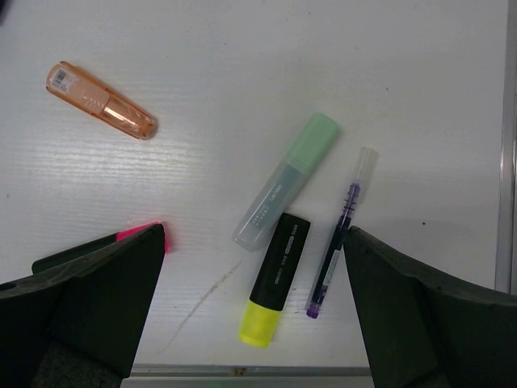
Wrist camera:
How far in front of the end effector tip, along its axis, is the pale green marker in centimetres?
7.8
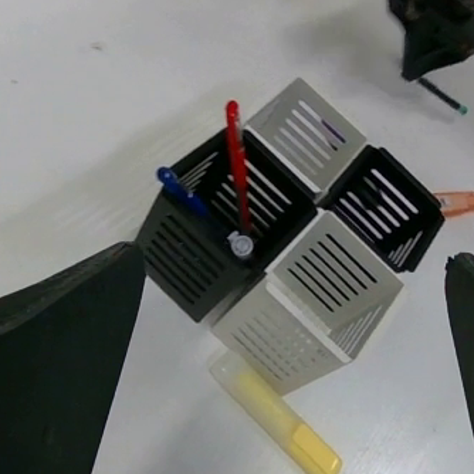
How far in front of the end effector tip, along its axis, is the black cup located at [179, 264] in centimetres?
12.1
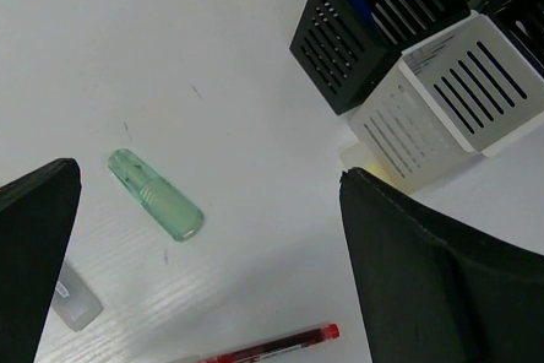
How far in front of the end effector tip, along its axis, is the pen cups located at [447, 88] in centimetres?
18.5
